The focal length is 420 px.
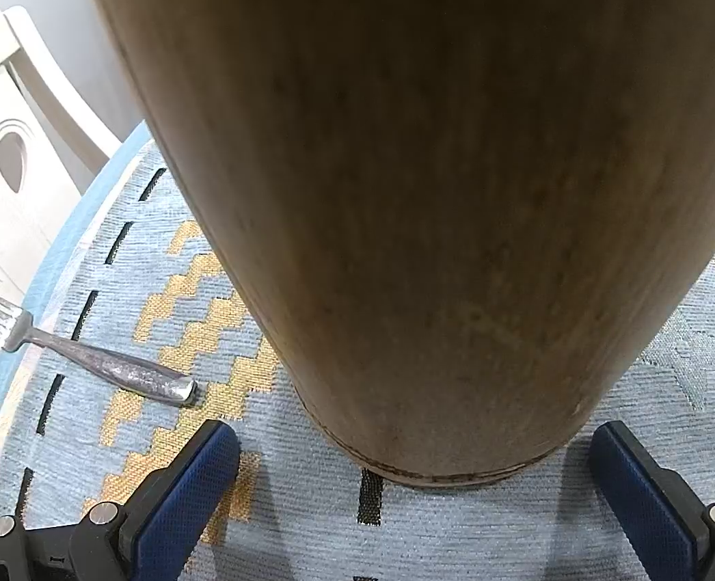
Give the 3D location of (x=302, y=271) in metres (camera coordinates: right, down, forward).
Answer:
(-0.006, -0.002, 0.047)

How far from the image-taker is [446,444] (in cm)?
7.4

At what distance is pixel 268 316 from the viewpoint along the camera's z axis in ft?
0.209

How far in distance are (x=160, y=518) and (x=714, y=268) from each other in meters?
0.209

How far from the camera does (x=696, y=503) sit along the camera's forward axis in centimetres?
5.5

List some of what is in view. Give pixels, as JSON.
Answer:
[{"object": "wooden utensil holder", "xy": [454, 174]}]

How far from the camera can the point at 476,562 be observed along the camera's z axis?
86mm

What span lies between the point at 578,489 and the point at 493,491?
24mm

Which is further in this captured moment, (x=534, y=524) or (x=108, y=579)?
(x=534, y=524)

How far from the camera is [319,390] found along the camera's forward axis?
0.076 m

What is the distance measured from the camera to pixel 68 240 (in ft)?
0.606

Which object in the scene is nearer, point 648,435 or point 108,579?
point 108,579

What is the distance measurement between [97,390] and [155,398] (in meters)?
0.029

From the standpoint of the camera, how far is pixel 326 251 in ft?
0.139

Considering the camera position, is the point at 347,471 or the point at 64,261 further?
the point at 64,261

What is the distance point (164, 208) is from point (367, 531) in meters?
0.165

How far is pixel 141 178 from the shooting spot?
20.4 centimetres

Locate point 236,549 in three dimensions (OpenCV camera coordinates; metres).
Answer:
(-0.035, 0.069, 0.095)
